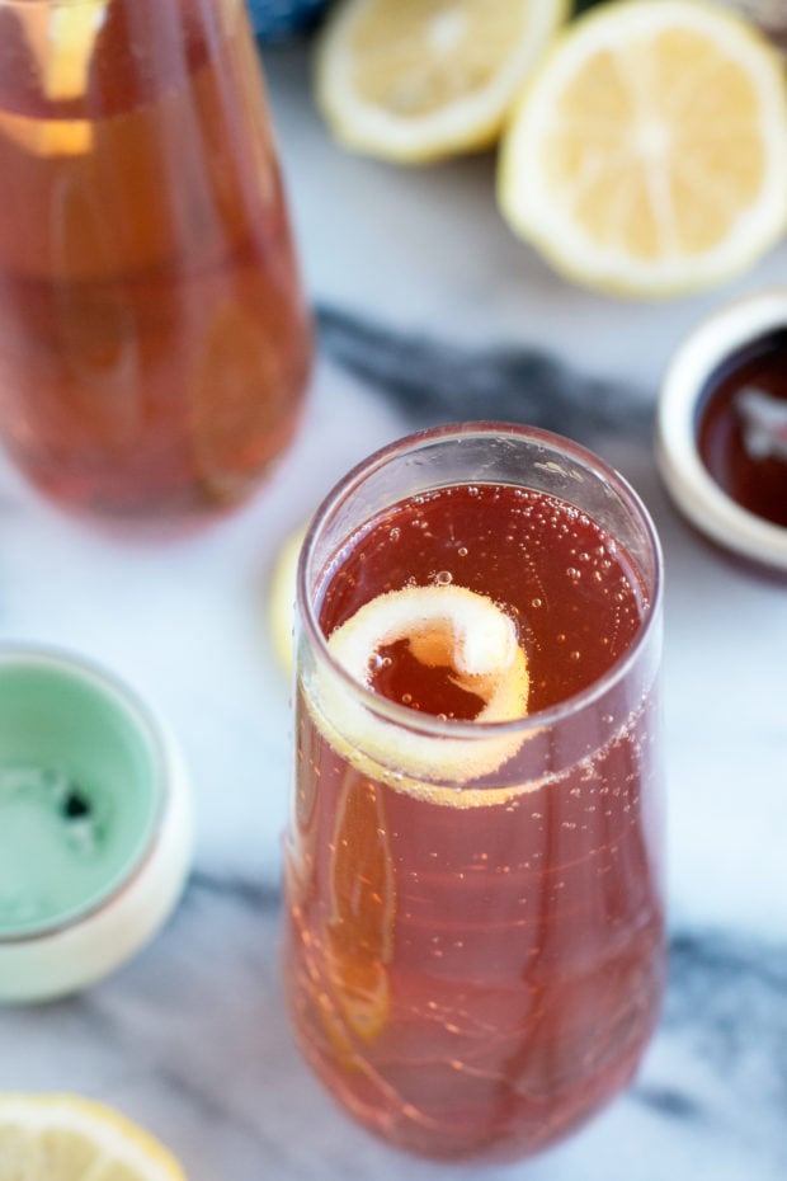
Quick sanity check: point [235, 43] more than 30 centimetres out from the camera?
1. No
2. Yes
2. Yes
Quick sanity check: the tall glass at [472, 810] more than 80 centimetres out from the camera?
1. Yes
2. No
2. No
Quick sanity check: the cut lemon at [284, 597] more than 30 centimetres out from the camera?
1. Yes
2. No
1. Yes
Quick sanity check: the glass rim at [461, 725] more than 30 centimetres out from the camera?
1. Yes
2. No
1. Yes
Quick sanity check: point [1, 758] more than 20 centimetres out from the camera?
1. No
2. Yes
2. Yes
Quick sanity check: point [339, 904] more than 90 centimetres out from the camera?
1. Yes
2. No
2. No
